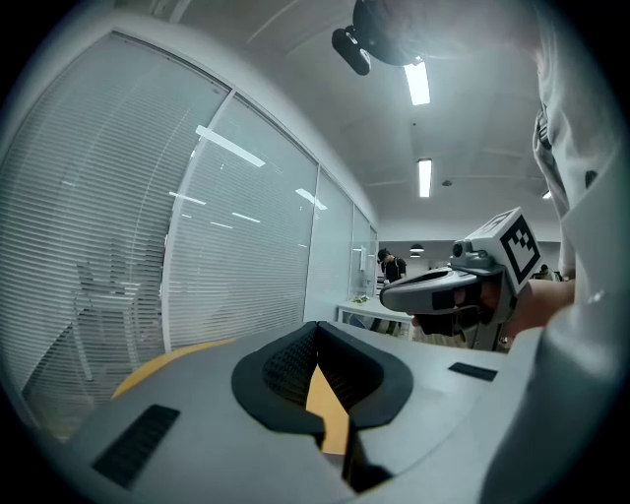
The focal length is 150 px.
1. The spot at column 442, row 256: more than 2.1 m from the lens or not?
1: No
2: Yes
2
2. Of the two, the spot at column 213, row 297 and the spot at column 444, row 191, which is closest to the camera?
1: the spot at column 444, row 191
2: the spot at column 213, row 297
2
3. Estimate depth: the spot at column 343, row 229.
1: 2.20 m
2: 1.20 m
1
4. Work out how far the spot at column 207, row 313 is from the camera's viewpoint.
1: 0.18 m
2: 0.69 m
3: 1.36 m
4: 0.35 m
2
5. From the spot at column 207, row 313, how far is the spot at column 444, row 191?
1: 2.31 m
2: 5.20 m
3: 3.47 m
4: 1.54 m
2
